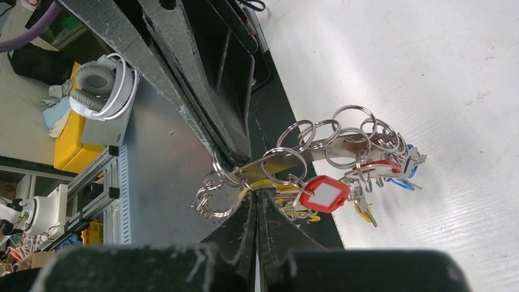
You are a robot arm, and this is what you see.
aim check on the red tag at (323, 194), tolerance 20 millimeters No
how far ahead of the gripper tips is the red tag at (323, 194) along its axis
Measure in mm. 8
